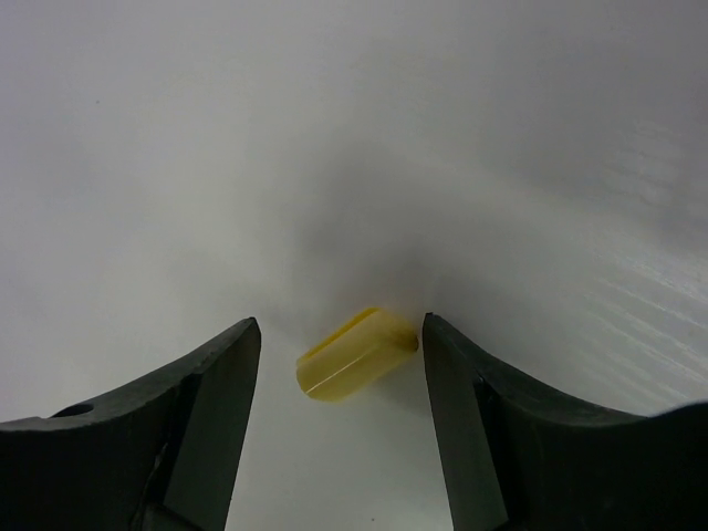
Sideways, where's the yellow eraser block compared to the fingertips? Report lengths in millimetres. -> Right by 12 millimeters.
